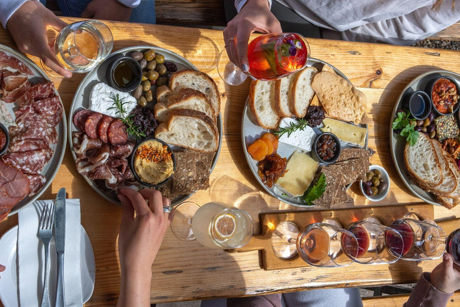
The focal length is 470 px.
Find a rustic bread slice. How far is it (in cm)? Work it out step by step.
Position in the image: (189, 131)
Opposite edges: (159, 124), (218, 137)
Size in the image = √((218 - 159)² + (137 - 124)²) = 60 px
Physical size ≈ 11.3 cm
Depth = focal length × physical size / size in the image = 470 × 11.3 / 60 = 88.5 cm
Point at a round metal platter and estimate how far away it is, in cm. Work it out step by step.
Position in the image: (102, 78)
Opposite edges: (109, 56), (172, 205)
Size in the image = √((172 - 109)² + (205 - 56)²) = 162 px
Physical size ≈ 29.0 cm
Depth = focal length × physical size / size in the image = 470 × 29.0 / 162 = 84.1 cm
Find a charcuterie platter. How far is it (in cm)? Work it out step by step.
Position in the image: (146, 124)
Opposite edges: (70, 107), (220, 141)
Size in the image = √((220 - 70)² + (141 - 107)²) = 154 px
Physical size ≈ 28.2 cm
Depth = focal length × physical size / size in the image = 470 × 28.2 / 154 = 86.1 cm
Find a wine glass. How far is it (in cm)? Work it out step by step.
Position in the image: (268, 58)
Opposite edges: (218, 72), (308, 46)
Size in the image = √((308 - 218)² + (72 - 46)²) = 94 px
Physical size ≈ 15.6 cm
Depth = focal length × physical size / size in the image = 470 × 15.6 / 94 = 78.0 cm
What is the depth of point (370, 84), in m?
1.022
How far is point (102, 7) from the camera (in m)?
0.966
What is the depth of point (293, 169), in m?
0.947
